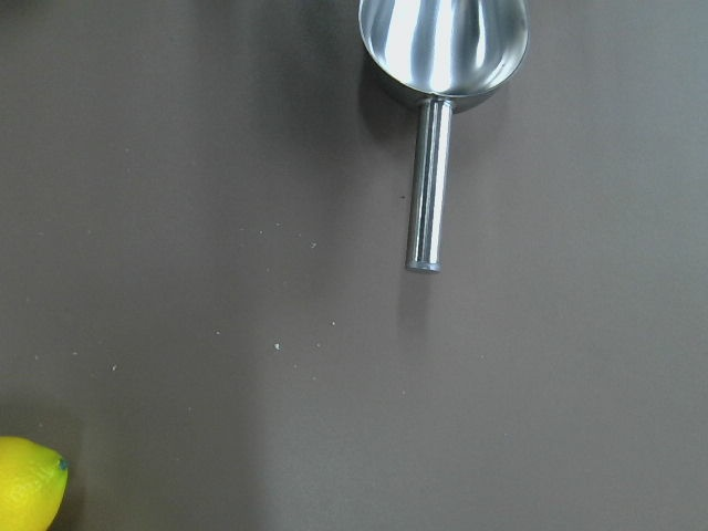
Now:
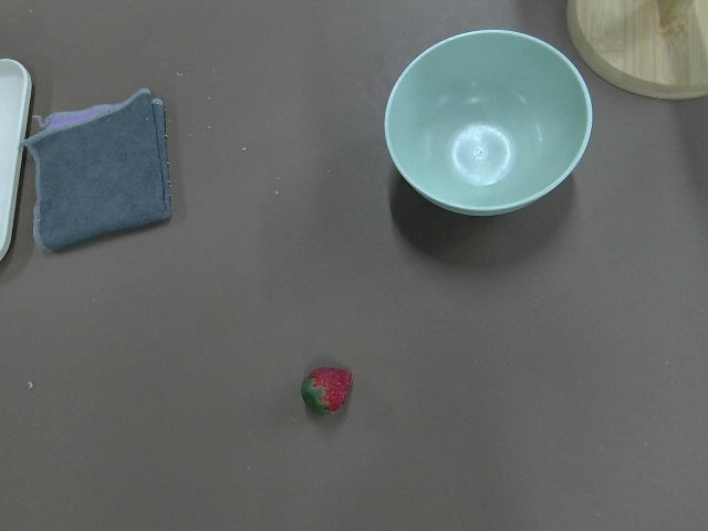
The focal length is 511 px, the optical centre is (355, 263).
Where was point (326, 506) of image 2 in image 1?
out of view
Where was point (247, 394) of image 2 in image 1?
out of view
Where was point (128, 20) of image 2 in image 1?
out of view
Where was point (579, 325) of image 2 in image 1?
[41, 101]
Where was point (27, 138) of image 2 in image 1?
out of view
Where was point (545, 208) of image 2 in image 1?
out of view
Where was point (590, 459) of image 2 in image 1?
[28, 243]
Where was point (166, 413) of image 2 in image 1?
out of view
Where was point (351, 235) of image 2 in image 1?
out of view
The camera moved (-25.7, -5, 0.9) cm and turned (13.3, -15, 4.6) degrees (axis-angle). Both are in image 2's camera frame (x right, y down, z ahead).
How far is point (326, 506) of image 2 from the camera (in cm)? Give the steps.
Same point in image 1: out of view, so can't triangulate
Estimated depth ≈ 35.0 cm
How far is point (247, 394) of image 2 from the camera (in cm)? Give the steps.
Same point in image 1: out of view, so can't triangulate
Estimated depth ≈ 38.1 cm
